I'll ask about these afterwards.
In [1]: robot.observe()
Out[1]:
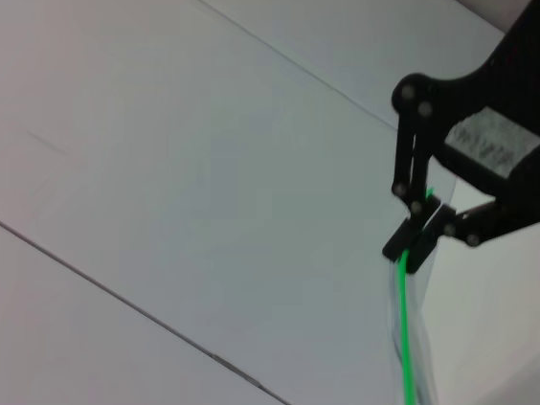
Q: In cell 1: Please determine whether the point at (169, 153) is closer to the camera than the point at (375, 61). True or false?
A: True.
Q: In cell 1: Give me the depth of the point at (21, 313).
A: Maybe 430 millimeters.
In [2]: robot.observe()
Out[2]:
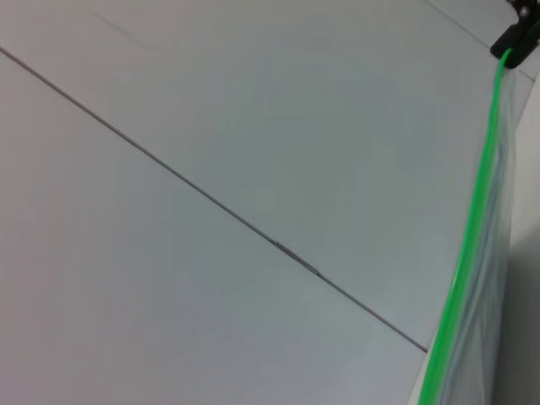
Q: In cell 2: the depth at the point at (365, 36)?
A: Maybe 608 millimeters.
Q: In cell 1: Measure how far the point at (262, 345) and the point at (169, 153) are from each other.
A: Looks like 200 millimeters.
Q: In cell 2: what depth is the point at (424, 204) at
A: Estimated at 552 millimeters.
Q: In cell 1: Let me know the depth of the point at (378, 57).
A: Its depth is about 718 millimeters.
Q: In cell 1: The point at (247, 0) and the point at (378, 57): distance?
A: 172 millimeters or so.
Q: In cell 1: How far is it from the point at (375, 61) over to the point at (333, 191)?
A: 206 millimeters
